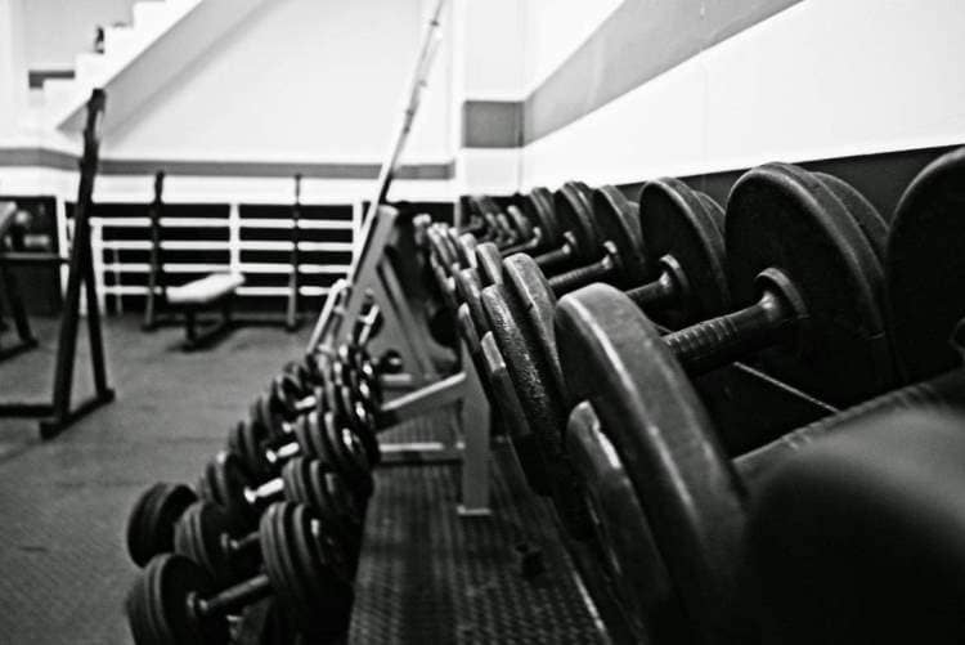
The dumbbell handle at pixel (740, 327) has a depth from the camera of 113 cm.
In camera coordinates, the black weight plate at pixel (537, 404) has a depth of 108 cm.
The camera is separated from the dumbbell at pixel (790, 201) by 112 cm.
Relative to the camera, the rubber-coated weight plate at pixel (820, 280) sits at a depth of 111 cm.
In camera coordinates, the spot at pixel (961, 106) has a depth of 107 cm.
Looking through the camera, the spot at pixel (900, 300) is about 99 cm away.
In camera coordinates, the spot at pixel (900, 161) has a depth of 116 cm.
The estimated distance from the black weight plate at pixel (537, 404) to the dumbbell at pixel (790, 201) is 29 cm.
